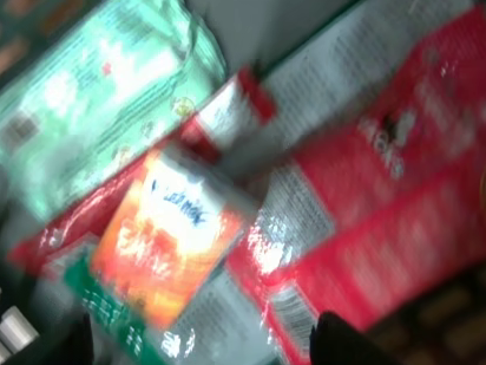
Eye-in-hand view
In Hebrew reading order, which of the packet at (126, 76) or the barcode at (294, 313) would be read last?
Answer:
The packet.
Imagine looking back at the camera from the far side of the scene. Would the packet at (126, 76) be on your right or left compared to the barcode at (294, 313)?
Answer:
Right.
